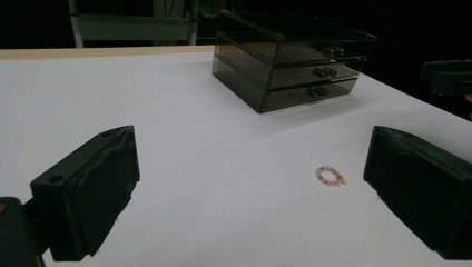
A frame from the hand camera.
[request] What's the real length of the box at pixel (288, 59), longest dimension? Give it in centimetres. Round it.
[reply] 26 centimetres.
